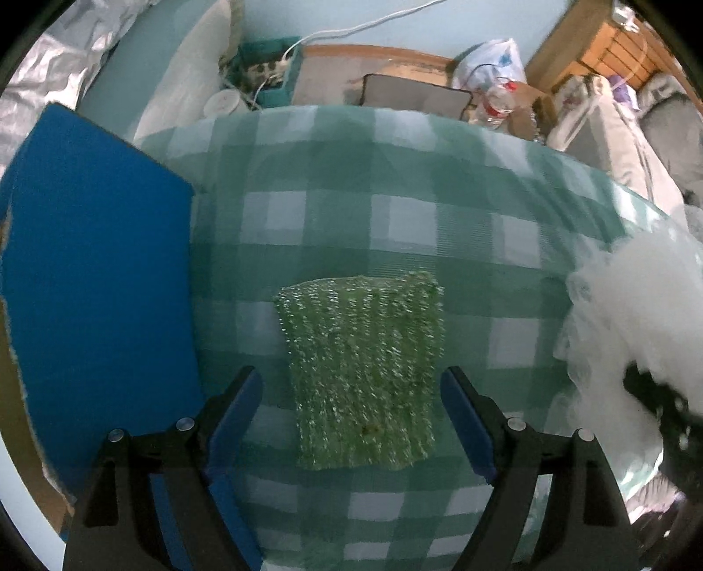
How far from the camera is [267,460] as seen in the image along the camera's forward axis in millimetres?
136

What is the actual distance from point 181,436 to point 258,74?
44.90 inches

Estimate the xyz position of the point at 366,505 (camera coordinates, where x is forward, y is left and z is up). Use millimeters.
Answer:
(136, -11, -138)

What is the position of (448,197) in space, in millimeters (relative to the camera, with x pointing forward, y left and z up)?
(131, -53, 52)

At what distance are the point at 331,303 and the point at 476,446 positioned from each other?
87mm

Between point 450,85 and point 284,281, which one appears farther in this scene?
point 450,85

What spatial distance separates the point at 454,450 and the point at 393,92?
2.459 ft

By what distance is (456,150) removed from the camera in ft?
0.426

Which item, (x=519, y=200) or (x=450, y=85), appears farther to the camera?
(x=450, y=85)

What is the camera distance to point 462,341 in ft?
0.439

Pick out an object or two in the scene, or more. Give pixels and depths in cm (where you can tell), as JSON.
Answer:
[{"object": "green checked tablecloth", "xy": [334, 207], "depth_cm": 13.3}, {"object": "blue mat", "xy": [92, 281]}, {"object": "green scrubbing cloth", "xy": [363, 374], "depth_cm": 12.3}]

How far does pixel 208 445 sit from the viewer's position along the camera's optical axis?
0.062 metres

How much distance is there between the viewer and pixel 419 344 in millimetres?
118

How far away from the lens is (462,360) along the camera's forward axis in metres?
0.134

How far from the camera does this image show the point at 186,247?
0.412ft

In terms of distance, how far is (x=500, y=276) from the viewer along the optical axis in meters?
0.132

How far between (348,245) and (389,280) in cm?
2.7
